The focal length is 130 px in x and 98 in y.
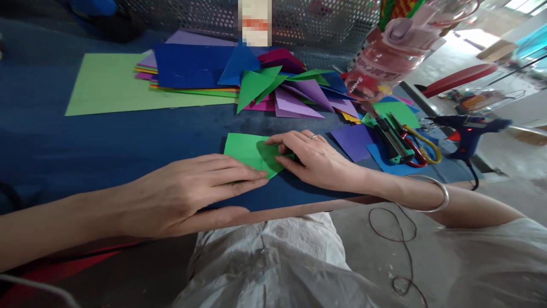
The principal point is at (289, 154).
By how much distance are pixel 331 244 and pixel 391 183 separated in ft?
1.027

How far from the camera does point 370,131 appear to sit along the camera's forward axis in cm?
27.5

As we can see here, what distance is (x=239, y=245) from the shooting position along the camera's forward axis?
309 mm

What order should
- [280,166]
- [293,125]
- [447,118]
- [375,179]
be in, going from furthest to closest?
[447,118], [293,125], [280,166], [375,179]

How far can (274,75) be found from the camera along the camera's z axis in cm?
24.2

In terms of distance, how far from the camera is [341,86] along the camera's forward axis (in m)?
0.306

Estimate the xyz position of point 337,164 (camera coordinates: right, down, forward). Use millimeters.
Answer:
(59, 16, 164)

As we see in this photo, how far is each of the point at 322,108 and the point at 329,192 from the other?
225 mm

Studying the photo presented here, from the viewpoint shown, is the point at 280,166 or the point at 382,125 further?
the point at 382,125

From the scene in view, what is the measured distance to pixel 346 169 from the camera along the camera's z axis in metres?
0.163

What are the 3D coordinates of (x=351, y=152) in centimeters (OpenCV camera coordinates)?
(11.3, -0.3, 24.2)

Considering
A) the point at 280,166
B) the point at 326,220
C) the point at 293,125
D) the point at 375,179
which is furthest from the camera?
the point at 326,220

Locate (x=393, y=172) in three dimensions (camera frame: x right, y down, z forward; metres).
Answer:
(0.188, 0.044, 0.239)

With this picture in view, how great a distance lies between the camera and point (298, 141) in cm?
17.5

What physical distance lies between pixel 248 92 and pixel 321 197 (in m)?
0.267

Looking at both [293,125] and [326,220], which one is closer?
[293,125]

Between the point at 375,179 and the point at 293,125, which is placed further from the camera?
the point at 293,125

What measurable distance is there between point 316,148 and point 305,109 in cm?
14.0

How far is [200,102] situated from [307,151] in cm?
22.9

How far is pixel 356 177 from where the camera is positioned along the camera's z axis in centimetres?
16.1

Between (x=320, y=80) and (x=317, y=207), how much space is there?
1.126 ft

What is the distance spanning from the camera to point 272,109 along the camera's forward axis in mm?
262

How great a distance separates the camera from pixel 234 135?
0.675 ft
